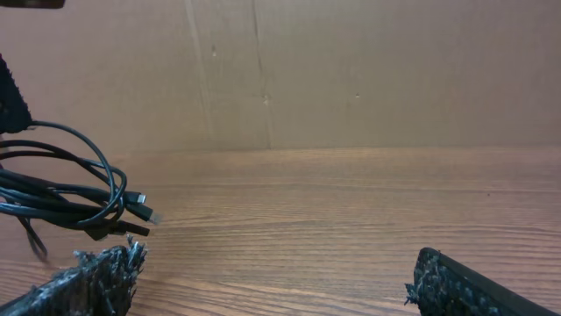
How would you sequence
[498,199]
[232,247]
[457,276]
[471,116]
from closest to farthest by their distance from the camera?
[457,276], [232,247], [498,199], [471,116]

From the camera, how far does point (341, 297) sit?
292 mm

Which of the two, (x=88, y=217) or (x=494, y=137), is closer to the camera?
(x=88, y=217)

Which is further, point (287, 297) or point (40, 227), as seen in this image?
point (40, 227)

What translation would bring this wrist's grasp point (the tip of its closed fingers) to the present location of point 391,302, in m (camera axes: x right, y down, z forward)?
(0.112, 0.110, 0.185)

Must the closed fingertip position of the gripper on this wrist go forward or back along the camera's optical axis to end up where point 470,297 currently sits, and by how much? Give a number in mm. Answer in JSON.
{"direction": "back", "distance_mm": 26}

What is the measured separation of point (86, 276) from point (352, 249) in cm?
32.4

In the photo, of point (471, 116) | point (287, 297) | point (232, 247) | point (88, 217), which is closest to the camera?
point (88, 217)

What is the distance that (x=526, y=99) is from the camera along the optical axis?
513mm

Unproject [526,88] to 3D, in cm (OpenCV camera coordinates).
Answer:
(44.7, -12.3, 50.7)

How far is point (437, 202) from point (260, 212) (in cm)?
26.3

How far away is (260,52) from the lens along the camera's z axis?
0.583 meters

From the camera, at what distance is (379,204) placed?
0.425m

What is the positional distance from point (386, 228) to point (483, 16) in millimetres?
406

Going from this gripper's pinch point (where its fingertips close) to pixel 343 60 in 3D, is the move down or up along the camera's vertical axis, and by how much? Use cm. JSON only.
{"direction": "up", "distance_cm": 22.3}

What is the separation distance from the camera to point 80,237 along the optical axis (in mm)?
434

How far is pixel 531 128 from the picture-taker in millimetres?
530

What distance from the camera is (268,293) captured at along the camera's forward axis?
1.002ft

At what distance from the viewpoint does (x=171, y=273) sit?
347 millimetres

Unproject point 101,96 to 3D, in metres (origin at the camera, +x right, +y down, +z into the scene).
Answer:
(-0.444, -0.151, 0.708)

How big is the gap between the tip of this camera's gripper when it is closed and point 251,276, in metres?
0.259

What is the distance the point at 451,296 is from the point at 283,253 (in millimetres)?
295

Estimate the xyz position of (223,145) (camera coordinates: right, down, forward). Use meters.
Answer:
(-0.133, -0.027, 0.690)

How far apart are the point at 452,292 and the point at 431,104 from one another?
0.558 meters

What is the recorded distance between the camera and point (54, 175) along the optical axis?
666mm

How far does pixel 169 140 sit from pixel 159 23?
271 mm

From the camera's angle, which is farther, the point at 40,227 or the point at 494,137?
the point at 494,137
